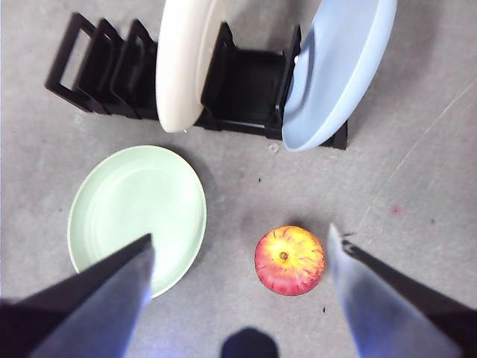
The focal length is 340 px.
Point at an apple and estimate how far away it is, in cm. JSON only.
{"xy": [291, 260], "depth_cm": 32.8}
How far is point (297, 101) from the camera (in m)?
0.416
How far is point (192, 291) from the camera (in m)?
0.411
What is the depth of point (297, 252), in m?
0.327
